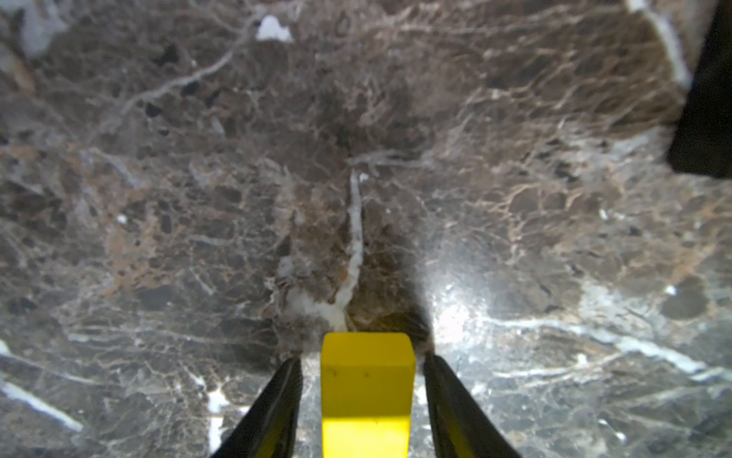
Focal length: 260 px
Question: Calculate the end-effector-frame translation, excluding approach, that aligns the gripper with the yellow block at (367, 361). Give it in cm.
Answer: right 0.2; up 2.0

